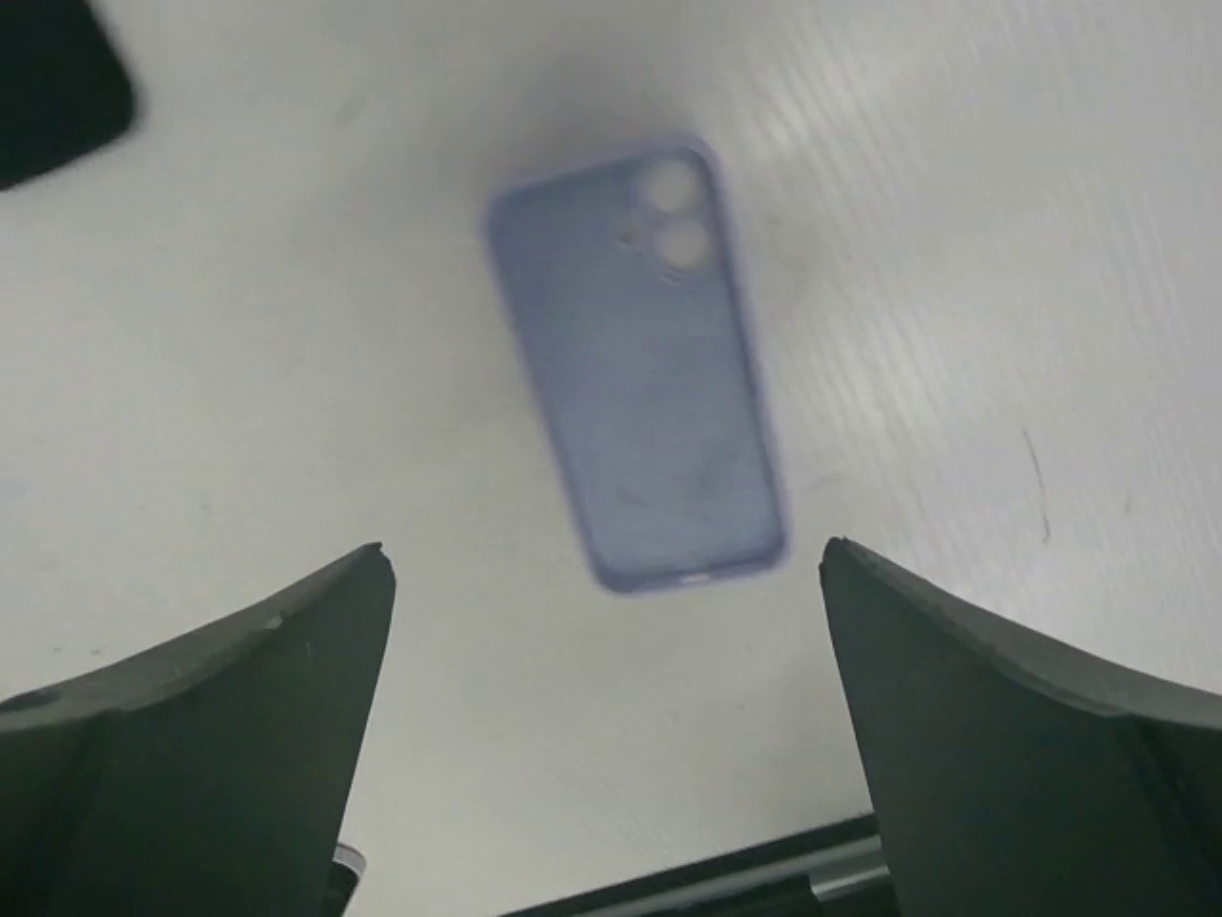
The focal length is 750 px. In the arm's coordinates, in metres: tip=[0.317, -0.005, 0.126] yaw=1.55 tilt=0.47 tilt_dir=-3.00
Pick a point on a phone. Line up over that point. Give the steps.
Phone: at (613, 262)
Going straight down, the gripper lands at: (636, 388)
Error right in the image: about -0.007 m
Error up in the image: about 0.041 m
Image right, in the arm's axes = (cos(yaw), sin(yaw)) = (cos(1.55), sin(1.55)) = (0.021, 1.000)
Image up, in the arm's axes = (-sin(yaw), cos(yaw)) = (-1.000, 0.021)
Move = error right * image right + error up * image up = -0.007 * (0.021, 1.000) + 0.041 * (-1.000, 0.021) = (-0.041, -0.006) m
Target = tip + move = (0.317, -0.005) + (-0.041, -0.006) = (0.276, -0.011) m
Distance to move = sqrt((-0.041)^2 + (-0.006)^2) = 0.041 m
Lined up already (within 0.02 m)? 0.041 >= 0.02, so no
